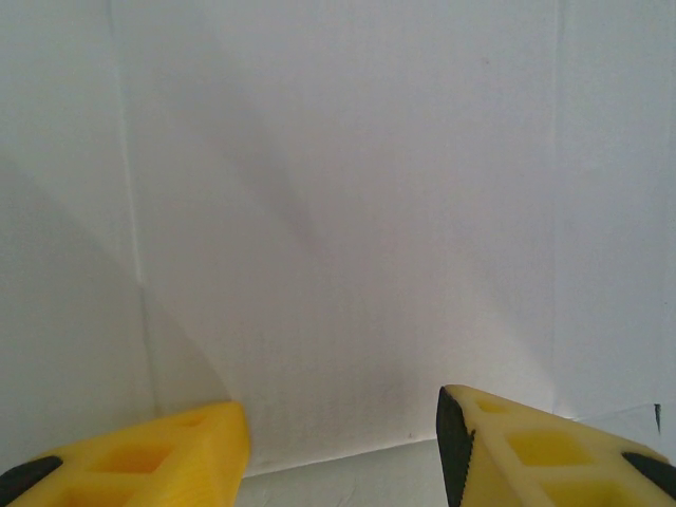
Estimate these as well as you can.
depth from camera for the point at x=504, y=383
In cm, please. about 11.2cm
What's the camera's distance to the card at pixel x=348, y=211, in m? about 0.096m
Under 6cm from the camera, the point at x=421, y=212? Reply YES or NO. NO
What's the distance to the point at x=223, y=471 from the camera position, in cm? about 8.0cm
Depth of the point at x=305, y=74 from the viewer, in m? about 0.090m
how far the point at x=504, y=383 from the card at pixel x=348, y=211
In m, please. about 0.064m
